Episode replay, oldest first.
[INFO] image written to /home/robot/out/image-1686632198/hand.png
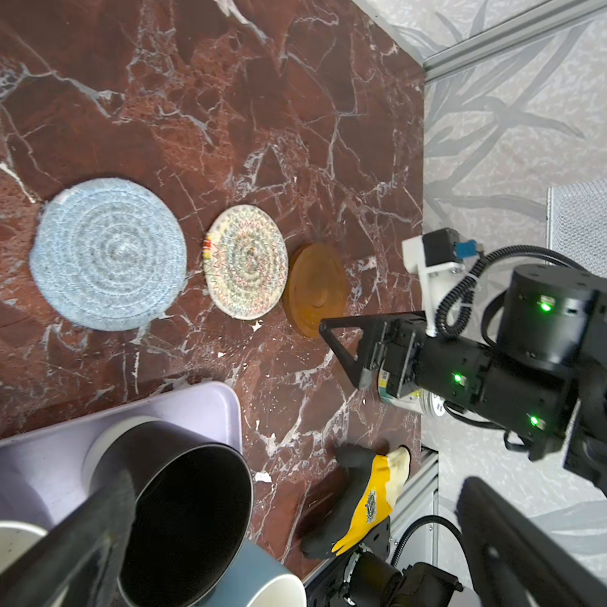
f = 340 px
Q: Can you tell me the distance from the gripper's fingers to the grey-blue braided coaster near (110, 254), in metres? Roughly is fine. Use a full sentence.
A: The straight-line distance between the gripper tips and the grey-blue braided coaster near (110, 254) is 0.23 m.
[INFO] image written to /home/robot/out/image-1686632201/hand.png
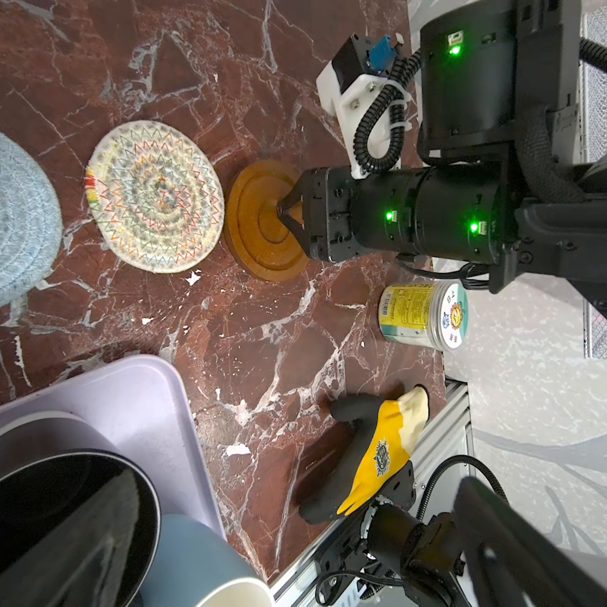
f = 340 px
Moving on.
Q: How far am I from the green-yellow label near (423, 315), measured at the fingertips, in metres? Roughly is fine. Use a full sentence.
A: The straight-line distance between the gripper tips and the green-yellow label near (423, 315) is 0.36 m.
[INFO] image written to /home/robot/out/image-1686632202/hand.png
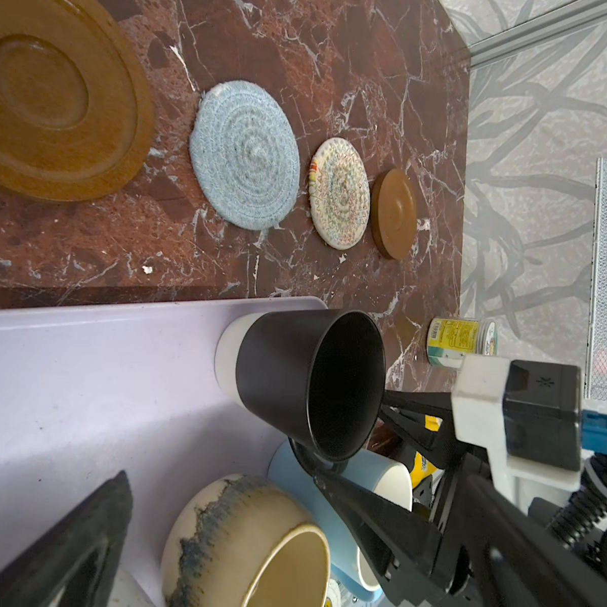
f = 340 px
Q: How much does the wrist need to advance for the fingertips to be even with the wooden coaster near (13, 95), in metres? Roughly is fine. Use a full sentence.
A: To be level with the wooden coaster near (13, 95), the gripper must still advance 0.13 m.
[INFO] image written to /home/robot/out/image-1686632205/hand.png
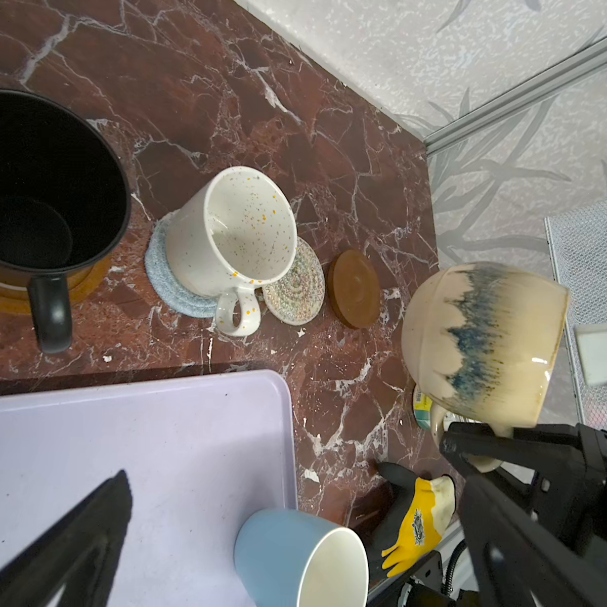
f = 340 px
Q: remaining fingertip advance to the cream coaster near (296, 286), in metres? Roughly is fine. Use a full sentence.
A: Ignoring sideways offset, the cream coaster near (296, 286) is ahead of the fingertips along the gripper's pointing direction by 0.33 m.
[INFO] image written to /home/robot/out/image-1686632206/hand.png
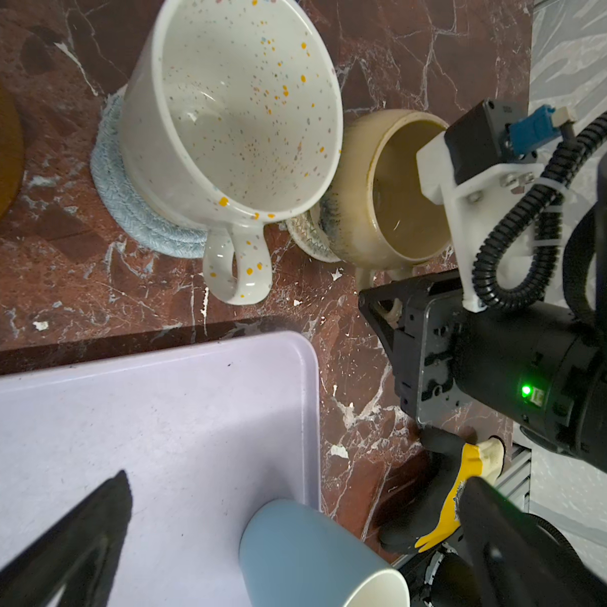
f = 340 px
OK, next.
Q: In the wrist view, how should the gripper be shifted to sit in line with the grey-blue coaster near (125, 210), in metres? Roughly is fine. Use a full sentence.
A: The end effector points straight at the grey-blue coaster near (125, 210) after shifting 0.10 m left and 0.04 m up.
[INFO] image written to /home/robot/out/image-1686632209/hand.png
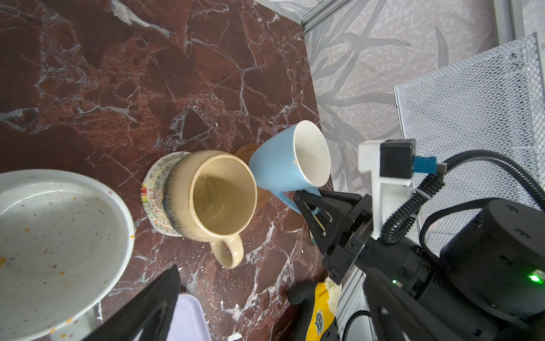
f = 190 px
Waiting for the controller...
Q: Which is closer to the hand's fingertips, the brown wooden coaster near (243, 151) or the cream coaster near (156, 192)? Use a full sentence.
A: Of the brown wooden coaster near (243, 151) and the cream coaster near (156, 192), the fingers are closer to the cream coaster.
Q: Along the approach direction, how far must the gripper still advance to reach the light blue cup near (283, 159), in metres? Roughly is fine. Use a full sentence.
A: Moving straight along its axis, the tool tip reaches the level of the light blue cup near (283, 159) after 0.15 m.
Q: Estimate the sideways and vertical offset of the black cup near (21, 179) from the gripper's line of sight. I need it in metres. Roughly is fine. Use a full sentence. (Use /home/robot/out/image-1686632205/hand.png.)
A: To aim the arm at the black cup near (21, 179), jog it 0.18 m left and 0.05 m up.
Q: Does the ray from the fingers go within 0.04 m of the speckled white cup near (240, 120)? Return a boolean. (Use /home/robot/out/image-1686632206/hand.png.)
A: false
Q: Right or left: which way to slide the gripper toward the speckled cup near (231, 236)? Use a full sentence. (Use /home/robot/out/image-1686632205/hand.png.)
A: To line up with the speckled cup near (231, 236), the gripper must shift left.
